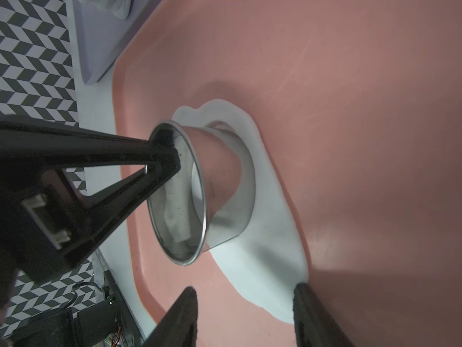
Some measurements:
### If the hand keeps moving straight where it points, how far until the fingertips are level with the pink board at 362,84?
1.2 centimeters

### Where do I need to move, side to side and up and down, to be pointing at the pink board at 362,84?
right by 4.1 centimeters / up by 8.5 centimeters

